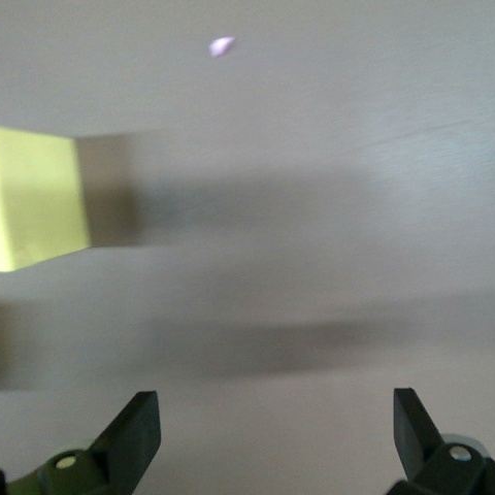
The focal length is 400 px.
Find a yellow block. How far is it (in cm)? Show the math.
Position in the image: (27, 195)
Endpoints: (30, 133), (30, 264)
Apparent size = 264 - 133 = 131 px
True size ≈ 6.4 cm
Depth = focal length × true size / apparent size = 400 × 6.4 / 131 = 19.5 cm
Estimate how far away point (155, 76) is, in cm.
21.7
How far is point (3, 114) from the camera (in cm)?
22.6
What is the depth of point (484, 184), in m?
0.21
